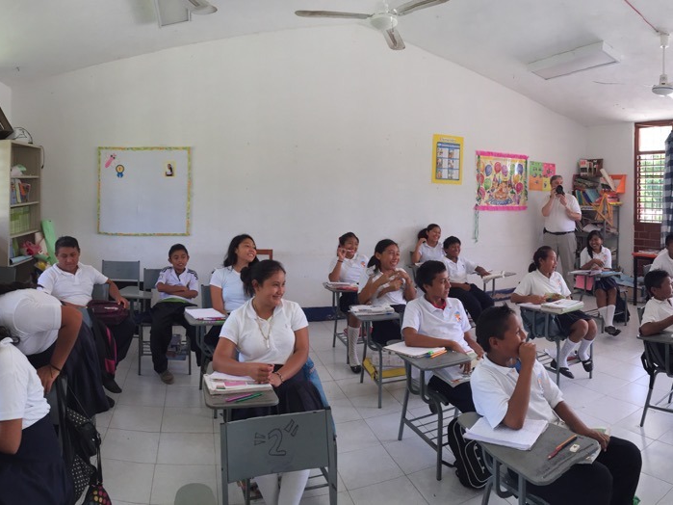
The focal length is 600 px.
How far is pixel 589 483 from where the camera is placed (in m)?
2.08

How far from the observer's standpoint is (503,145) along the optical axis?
8.21m

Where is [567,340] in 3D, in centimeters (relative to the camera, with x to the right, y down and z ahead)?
(192, 73, 482)

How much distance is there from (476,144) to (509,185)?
33.0 inches

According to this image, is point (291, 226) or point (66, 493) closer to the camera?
point (66, 493)

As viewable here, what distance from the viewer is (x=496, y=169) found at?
321 inches

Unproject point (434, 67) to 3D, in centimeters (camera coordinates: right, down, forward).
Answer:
(127, -236, 760)

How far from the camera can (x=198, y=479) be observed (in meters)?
3.28

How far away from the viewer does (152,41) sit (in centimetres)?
638

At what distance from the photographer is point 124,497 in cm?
308

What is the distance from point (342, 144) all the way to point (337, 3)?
5.68 ft

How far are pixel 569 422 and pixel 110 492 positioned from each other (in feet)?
7.39

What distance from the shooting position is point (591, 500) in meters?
2.07

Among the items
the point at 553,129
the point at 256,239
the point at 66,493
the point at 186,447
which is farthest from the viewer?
the point at 553,129

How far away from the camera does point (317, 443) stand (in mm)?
2433

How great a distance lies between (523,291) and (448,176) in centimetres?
305

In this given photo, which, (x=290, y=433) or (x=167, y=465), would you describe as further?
(x=167, y=465)

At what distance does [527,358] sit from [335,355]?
3.55 metres

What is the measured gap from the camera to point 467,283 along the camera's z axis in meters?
6.37

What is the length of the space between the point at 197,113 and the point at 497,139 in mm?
3962

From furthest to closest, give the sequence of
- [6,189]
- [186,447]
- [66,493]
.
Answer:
[6,189] > [186,447] > [66,493]

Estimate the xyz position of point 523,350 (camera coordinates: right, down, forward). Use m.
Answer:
(0.74, 0.38, 2.30)

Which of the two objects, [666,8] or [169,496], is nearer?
[169,496]
